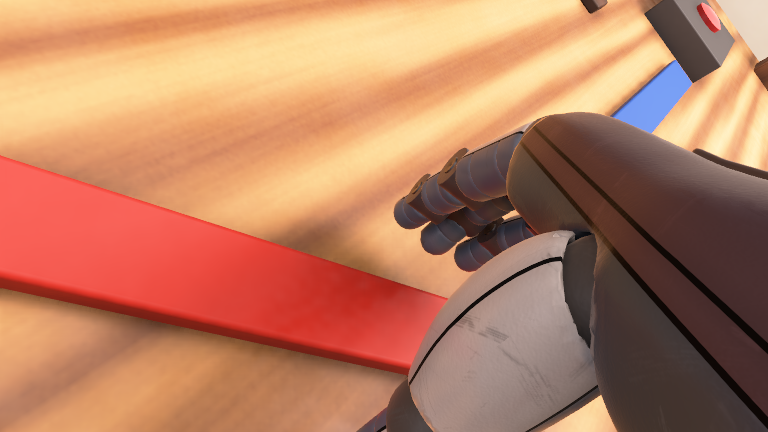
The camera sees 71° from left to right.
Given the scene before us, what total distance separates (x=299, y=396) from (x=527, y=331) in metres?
0.105

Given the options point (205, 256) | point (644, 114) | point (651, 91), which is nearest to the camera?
point (205, 256)

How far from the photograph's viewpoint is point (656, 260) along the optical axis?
6.2 cm

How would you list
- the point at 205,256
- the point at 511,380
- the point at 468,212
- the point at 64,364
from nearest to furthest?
1. the point at 511,380
2. the point at 64,364
3. the point at 205,256
4. the point at 468,212

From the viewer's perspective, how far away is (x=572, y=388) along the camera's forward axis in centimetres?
7.5

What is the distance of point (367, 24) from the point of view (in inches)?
10.30

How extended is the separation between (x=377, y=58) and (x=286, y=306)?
0.142 m

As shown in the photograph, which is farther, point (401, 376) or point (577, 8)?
point (577, 8)

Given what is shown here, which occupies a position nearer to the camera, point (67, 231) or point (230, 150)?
point (67, 231)

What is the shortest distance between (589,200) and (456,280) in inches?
5.73

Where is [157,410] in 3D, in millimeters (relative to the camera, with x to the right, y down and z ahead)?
(-58, 50, 137)

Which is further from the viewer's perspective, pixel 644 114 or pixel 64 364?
pixel 644 114

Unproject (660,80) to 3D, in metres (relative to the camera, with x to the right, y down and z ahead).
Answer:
(0.242, -0.119, 0.470)

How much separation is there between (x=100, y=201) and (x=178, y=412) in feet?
0.192

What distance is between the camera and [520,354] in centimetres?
7.5

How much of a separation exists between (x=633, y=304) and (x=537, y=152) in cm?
4.7

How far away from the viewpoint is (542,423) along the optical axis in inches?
3.16

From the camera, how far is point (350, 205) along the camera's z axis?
0.675 feet

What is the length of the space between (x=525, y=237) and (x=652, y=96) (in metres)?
0.342

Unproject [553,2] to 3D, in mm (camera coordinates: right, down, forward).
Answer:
(133, -168, 423)

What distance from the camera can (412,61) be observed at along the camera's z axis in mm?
271

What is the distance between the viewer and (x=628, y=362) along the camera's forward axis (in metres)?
0.062

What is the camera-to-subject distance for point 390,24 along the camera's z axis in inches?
10.77
